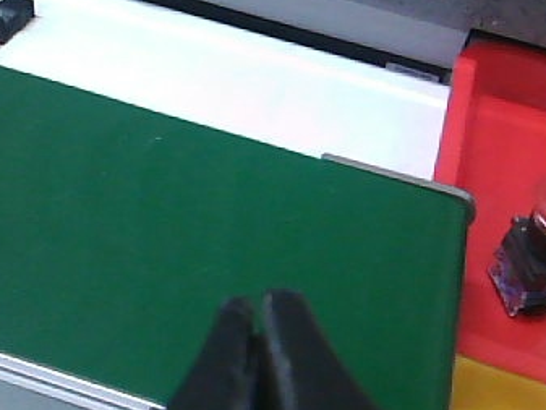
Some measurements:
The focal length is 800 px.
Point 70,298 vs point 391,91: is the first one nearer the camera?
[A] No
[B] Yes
B
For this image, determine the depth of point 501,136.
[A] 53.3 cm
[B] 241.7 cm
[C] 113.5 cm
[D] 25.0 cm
A
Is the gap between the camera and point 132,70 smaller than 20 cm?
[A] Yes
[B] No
B
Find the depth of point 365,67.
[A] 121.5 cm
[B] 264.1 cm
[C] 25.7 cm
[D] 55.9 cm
D
